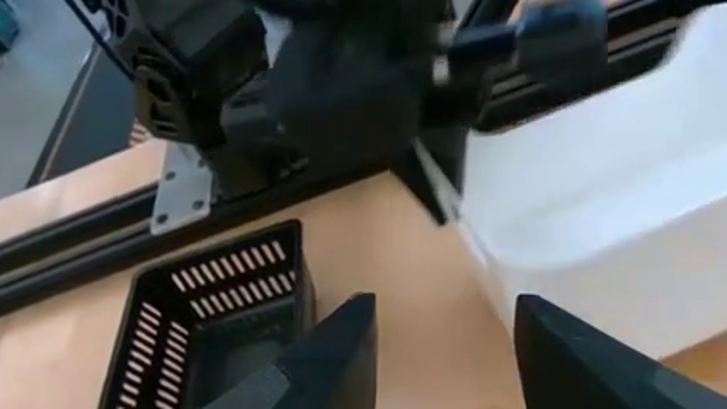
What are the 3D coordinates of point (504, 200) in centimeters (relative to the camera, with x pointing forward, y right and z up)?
(32.8, 8.5, 0.2)

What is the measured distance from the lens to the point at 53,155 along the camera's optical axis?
2.657 metres

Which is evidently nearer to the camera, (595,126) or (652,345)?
(652,345)

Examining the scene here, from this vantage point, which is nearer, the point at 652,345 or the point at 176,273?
the point at 652,345

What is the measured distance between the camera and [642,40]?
40.4cm

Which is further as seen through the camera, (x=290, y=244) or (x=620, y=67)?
(x=620, y=67)

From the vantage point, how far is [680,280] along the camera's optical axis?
0.204 meters

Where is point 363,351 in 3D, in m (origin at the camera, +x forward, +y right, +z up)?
(0.087, 0.000, -0.024)

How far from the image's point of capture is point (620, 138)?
12.60 inches

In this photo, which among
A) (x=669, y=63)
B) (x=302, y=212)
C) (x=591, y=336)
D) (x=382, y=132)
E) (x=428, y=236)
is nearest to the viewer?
(x=591, y=336)

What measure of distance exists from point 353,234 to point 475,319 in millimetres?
118

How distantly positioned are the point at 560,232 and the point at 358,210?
0.150 m

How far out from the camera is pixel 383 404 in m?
0.289

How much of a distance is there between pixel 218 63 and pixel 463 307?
8.40 inches

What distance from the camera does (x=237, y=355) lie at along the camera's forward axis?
13.61 inches

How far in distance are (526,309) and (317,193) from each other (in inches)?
13.47

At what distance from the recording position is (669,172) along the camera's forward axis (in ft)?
1.040

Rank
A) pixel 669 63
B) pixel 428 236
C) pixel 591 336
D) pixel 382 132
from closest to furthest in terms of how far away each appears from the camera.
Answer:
pixel 591 336, pixel 382 132, pixel 669 63, pixel 428 236

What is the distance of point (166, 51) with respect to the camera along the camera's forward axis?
13.25 inches

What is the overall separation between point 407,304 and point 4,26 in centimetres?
440.3

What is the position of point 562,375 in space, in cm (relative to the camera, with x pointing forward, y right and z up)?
(7.9, 2.9, -2.5)

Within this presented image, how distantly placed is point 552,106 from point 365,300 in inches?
13.74

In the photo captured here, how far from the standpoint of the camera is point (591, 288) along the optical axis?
0.654ft
